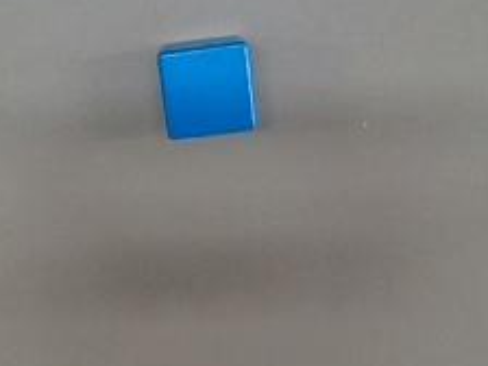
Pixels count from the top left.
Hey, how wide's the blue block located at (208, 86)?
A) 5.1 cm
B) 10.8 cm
A) 5.1 cm
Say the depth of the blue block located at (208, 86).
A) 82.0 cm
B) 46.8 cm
B) 46.8 cm
